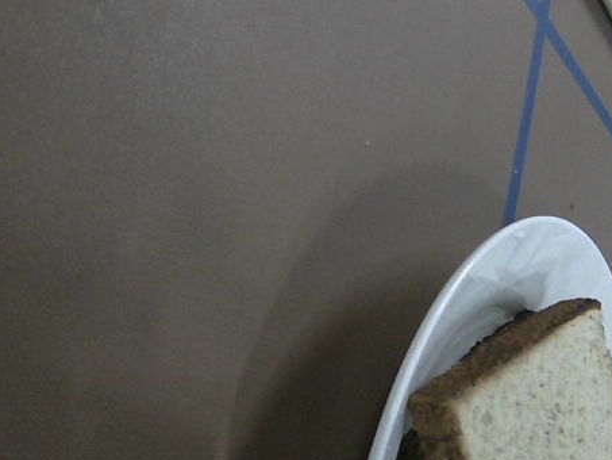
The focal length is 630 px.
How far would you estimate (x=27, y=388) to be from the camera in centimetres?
13.1

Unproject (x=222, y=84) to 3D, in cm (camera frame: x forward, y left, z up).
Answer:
(16.8, 2.2, 3.8)

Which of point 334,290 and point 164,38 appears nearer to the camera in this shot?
point 164,38

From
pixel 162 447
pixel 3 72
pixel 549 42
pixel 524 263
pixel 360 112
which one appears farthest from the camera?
pixel 549 42

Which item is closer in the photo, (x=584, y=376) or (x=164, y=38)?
(x=164, y=38)

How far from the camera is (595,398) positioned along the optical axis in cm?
22.6

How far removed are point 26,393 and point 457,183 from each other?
6.99 inches

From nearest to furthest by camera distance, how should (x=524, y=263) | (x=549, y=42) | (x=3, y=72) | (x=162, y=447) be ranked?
(x=3, y=72), (x=162, y=447), (x=524, y=263), (x=549, y=42)

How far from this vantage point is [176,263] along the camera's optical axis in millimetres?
157

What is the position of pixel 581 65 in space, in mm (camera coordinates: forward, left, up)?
(350, -157, 94)

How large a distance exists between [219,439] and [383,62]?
0.439ft

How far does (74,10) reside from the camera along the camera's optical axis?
0.458 feet

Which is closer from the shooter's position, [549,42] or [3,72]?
[3,72]

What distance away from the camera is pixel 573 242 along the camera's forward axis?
24.7 cm

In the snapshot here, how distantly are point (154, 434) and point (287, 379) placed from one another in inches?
1.74

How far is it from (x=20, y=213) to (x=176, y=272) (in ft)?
0.129

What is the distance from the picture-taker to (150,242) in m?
0.152

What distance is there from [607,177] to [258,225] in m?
0.288

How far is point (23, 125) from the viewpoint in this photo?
0.132 metres

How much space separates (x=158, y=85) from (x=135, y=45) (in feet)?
0.034

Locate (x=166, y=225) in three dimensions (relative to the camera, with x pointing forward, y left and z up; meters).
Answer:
(0.156, 0.034, 0.001)

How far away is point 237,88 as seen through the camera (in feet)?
0.563

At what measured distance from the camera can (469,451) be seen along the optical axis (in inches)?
6.80
